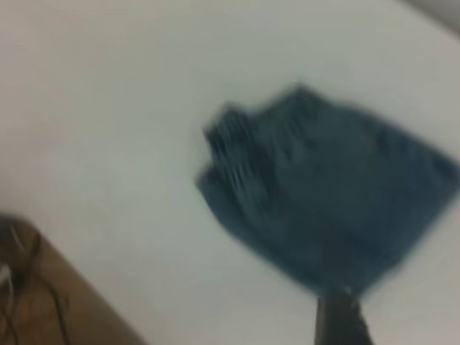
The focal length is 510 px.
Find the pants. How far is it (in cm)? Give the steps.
Position in the image: (336, 202)
Edges: (216, 120), (414, 244)
Size in the image = √((414 − 216)² + (244 − 120)²) = 234 px
Actual size ≈ 28.4 cm
Depth = focal length × actual size ÷ size in the image = 510 × 28.4 ÷ 234 = 61.9 cm
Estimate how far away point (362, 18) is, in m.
0.704
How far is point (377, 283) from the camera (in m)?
0.575
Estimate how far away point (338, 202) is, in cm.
60.8
